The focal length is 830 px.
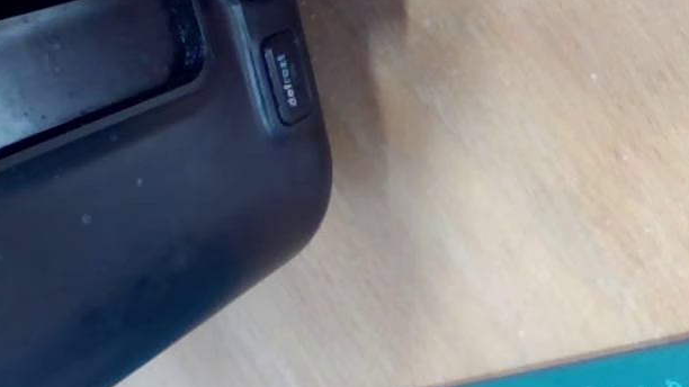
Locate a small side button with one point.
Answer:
(283, 81)

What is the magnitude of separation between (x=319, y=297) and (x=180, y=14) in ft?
0.596

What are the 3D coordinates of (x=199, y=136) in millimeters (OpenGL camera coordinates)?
(-44, 17, -263)

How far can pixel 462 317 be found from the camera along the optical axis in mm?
358

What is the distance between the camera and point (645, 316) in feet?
1.001

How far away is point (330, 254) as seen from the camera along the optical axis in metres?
0.391

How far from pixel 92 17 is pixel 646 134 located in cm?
17.7

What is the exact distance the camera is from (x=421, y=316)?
1.221ft

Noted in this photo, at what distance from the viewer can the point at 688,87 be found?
0.872 feet

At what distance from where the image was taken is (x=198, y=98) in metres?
0.262

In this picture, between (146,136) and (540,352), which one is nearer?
(146,136)

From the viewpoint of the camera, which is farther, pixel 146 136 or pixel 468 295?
pixel 468 295

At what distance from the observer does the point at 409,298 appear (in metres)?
0.373

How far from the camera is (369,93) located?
13.55 inches

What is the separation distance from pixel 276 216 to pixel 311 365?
0.508ft

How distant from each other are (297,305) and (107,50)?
202 mm

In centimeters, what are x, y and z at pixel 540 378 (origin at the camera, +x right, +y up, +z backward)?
(8.2, -7.8, -34.3)
